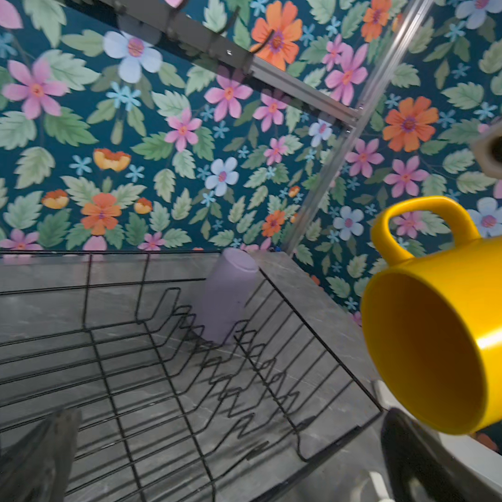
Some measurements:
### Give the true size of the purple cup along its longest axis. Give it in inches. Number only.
5.7

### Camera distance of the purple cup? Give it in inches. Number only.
18.5

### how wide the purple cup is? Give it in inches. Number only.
2.9

